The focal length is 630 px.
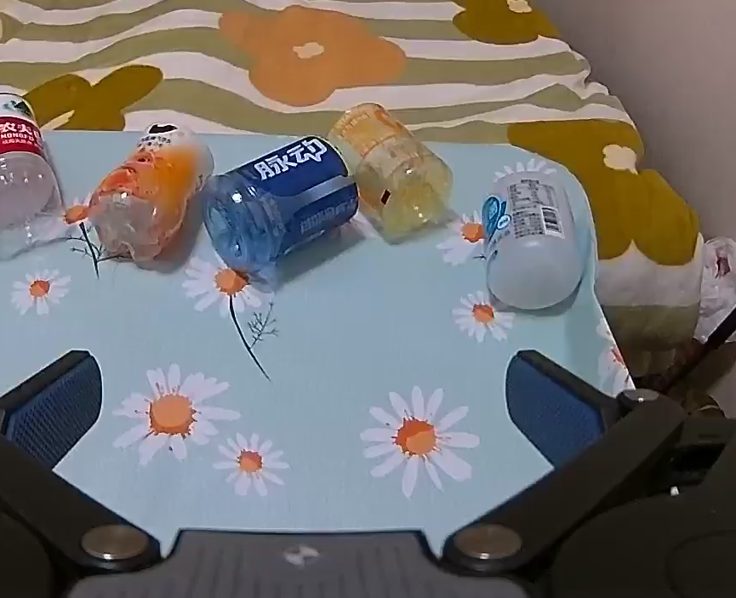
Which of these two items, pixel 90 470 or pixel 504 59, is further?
pixel 504 59

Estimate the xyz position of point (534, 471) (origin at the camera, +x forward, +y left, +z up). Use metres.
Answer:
(0.333, -0.092, -0.096)

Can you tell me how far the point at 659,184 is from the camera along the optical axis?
61.8 cm

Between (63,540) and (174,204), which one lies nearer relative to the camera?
(63,540)

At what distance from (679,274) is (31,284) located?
57.9cm

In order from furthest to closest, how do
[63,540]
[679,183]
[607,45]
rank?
[607,45]
[679,183]
[63,540]

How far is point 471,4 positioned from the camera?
1.03m

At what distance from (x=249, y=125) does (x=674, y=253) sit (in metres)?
0.53

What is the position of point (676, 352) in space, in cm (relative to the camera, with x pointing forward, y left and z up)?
(69.2, -36.8, -7.3)

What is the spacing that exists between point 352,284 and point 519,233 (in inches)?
4.33

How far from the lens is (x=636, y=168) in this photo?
625mm

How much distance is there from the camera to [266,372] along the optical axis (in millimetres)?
359

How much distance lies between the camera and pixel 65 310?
0.36m

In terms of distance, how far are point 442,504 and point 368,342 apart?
10.9 cm

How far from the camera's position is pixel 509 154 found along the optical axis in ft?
1.67

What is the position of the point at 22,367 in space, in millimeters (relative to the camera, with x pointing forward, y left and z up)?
(335, 202, -46)

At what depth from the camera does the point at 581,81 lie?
862mm

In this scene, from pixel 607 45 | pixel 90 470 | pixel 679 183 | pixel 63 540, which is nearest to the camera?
pixel 63 540

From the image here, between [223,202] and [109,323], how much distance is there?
0.10m

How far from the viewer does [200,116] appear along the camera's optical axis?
750 mm

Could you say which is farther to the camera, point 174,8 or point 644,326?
point 174,8

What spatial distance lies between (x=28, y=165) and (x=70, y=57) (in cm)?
62.8

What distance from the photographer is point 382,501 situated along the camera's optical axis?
316 millimetres
